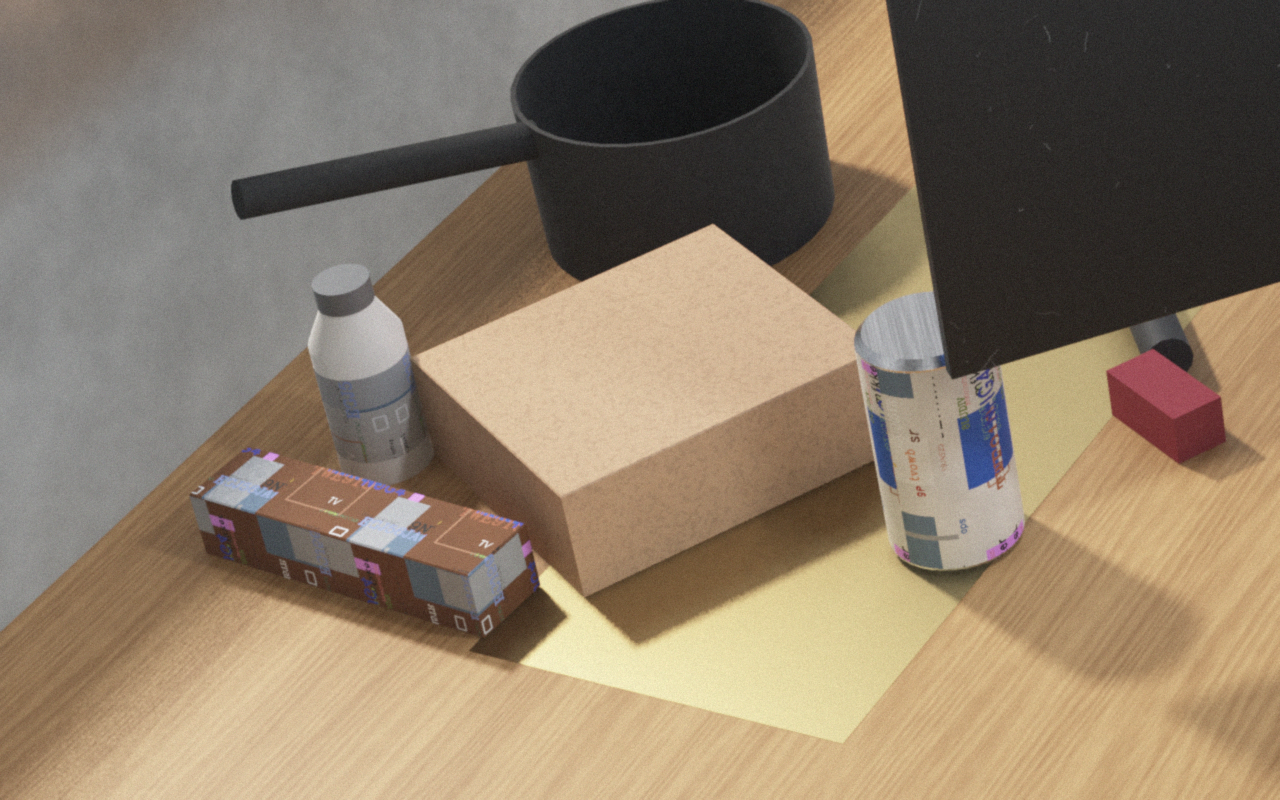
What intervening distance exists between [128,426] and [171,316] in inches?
2.85

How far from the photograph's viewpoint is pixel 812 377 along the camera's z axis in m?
1.83

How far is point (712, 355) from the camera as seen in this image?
6.129 feet

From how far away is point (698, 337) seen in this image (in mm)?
1885

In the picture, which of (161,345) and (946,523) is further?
(161,345)

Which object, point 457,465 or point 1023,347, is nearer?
point 1023,347

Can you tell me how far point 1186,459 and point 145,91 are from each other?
27.63 inches

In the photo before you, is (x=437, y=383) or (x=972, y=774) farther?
(x=437, y=383)

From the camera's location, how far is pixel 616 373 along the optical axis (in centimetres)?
187.0

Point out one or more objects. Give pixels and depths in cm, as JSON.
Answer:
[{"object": "block", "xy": [1166, 406], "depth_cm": 181.8}, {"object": "bottle", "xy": [366, 380], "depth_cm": 190.1}]

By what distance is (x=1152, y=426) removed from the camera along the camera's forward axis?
72.13 inches

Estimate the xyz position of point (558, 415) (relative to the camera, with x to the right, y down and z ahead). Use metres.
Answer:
(-0.040, 0.008, 1.848)

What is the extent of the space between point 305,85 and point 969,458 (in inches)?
28.27

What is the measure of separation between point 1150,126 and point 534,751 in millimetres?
401

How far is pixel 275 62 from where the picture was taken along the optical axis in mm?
2294

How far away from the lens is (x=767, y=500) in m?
1.85

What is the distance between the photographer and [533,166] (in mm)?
2056

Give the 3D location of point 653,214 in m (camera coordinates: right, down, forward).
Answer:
(0.007, -0.100, 2.017)
